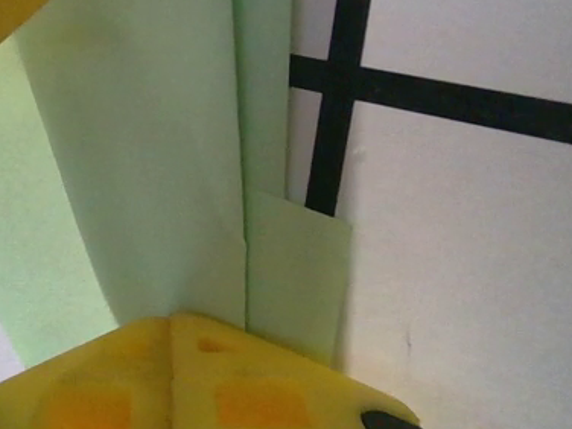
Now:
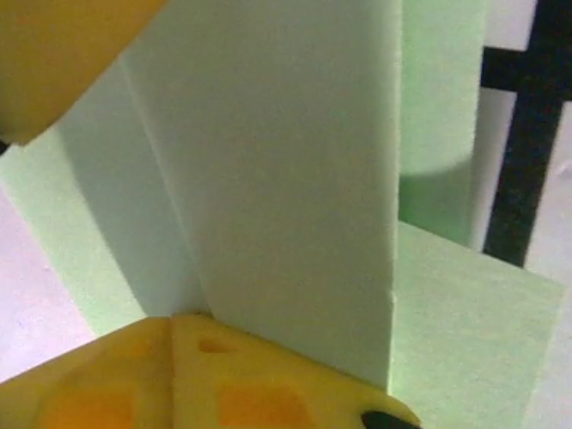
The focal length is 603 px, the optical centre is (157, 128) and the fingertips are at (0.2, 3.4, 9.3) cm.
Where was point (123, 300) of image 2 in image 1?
[21, 280]
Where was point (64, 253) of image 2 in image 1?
out of view
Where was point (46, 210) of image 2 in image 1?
out of view
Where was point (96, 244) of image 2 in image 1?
out of view
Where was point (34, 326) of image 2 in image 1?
out of view
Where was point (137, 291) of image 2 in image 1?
[34, 271]
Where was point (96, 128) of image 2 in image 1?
out of view
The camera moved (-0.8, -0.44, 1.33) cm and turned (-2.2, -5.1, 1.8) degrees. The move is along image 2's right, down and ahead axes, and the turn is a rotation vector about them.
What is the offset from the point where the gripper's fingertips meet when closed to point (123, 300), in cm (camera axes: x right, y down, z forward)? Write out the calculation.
In image 1: (21, 280)
Lens distortion: small
With the camera's turn undone = (21, 280) rotated by (2.2, 5.1, -1.8) degrees = (82, 257)
Shift in y = 257 - 300 = -43 px
Pixels from centre = 257 - 128 = 129 px
Depth = (focal length * move down - pixels from centre * move ahead) / shift = (603 * (-0.44) - 129 * 1.33) / (-43) = (-265.32 - 171.57) / (-43) = -436.89 / (-43) = 10.2 cm
Right of the camera = (x - centre x) * depth / focal length = (123 - 157) * 10.2 / 603 = -0.6 cm
Down from the camera = (y - centre y) * depth / focal length = (300 - 128) * 10.2 / 603 = 2.9 cm
From the fingertips = (right, down, depth) - fingertips = (-0.6, 2.9, 10.2) - (0.2, 3.4, 9.3) = (-0.8, -0.5, 0.9) cm
If I closed now, would that point be between the fingertips? maybe
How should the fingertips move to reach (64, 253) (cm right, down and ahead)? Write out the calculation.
In image 1: out of view, so can't triangulate
Estimated depth: about 10.7 cm
Right of the camera = (x - centre x) * depth / focal length = (64 - 157) * 10.7 / 603 = -1.7 cm
Down from the camera = (y - centre y) * depth / focal length = (253 - 128) * 10.7 / 603 = 2.2 cm
From the fingertips = (right, down, depth) - fingertips = (-1.7, 2.2, 10.7) - (0.2, 3.4, 9.3) = (-1.9, -1.2, 1.4) cm
If I closed now, would that point be between the fingertips? no
